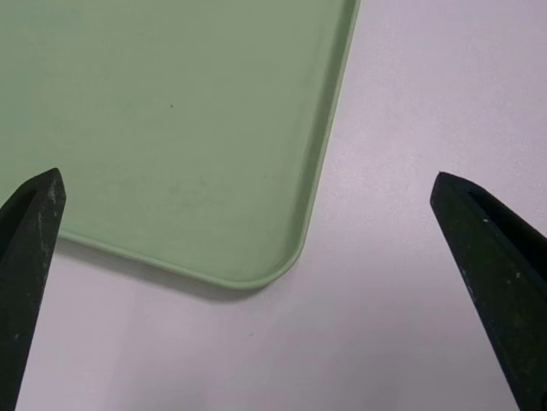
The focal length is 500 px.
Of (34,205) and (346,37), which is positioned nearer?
(34,205)

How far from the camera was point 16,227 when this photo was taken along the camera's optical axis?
3.63 inches

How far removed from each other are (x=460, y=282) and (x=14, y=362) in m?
0.240

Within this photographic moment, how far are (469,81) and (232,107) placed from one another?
0.148 metres

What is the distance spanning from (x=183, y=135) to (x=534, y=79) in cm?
22.1

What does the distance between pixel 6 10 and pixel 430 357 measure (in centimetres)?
29.7

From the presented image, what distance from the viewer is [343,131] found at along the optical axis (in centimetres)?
28.8

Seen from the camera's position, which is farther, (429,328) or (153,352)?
(429,328)

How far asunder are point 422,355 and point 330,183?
0.326ft

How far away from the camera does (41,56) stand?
0.261 meters

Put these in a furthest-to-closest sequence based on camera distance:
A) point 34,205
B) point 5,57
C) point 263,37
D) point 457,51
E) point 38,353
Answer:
point 457,51, point 263,37, point 5,57, point 38,353, point 34,205

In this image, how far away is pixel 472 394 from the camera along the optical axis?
26.0cm

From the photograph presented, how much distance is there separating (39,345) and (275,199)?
0.137 metres

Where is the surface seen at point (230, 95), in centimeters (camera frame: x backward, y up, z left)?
(-27.8, 6.2, 2.5)

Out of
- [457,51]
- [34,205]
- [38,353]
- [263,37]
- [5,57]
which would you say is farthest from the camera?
[457,51]

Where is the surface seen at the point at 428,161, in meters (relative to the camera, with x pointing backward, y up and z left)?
(-0.294, 0.025, -0.087)

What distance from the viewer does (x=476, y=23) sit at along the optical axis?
0.330 m

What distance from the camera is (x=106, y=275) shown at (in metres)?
0.238

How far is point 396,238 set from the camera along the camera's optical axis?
27.6 centimetres

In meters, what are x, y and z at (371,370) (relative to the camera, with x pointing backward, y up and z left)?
(-0.253, -0.082, -0.048)

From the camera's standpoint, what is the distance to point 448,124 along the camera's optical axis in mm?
304

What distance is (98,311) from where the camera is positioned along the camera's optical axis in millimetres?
232

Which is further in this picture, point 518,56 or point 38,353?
point 518,56
